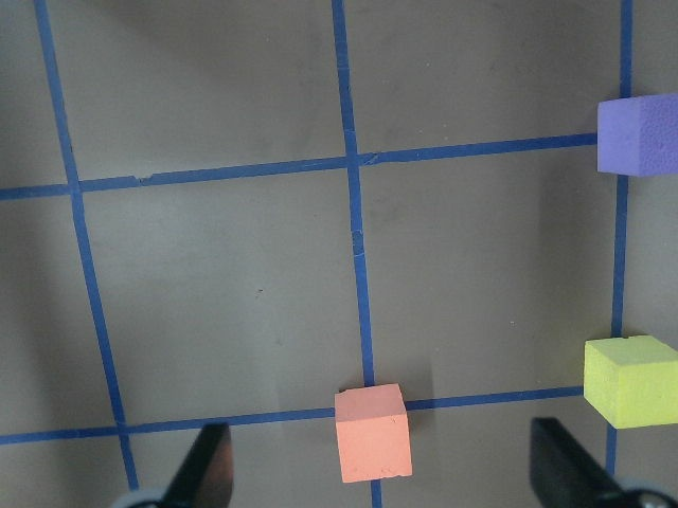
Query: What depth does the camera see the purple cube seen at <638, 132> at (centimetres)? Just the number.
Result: 36.9
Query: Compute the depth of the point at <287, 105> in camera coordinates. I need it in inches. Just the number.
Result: 16.5
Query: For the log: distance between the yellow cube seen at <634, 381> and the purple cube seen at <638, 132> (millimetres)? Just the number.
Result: 204
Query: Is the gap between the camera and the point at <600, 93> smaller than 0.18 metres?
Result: No.
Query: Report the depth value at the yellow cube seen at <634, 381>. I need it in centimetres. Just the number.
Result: 41.2
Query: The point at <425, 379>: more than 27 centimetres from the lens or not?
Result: Yes.
